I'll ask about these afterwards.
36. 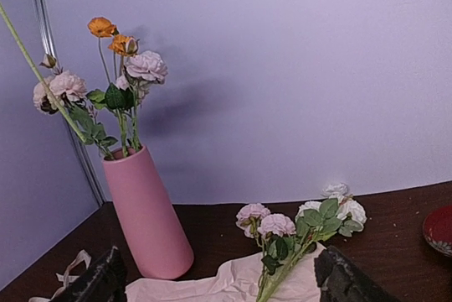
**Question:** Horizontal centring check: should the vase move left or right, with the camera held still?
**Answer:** right

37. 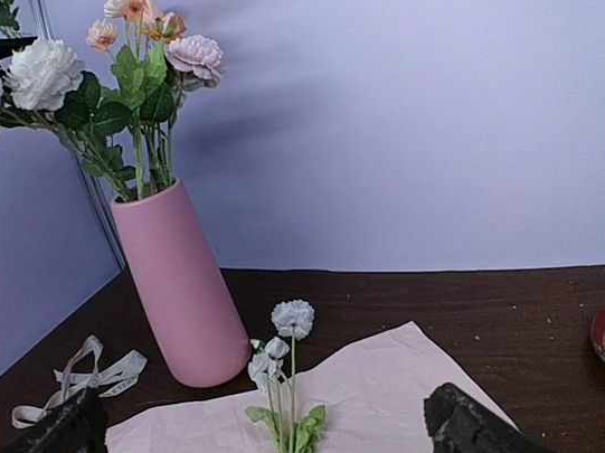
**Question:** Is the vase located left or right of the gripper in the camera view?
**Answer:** left

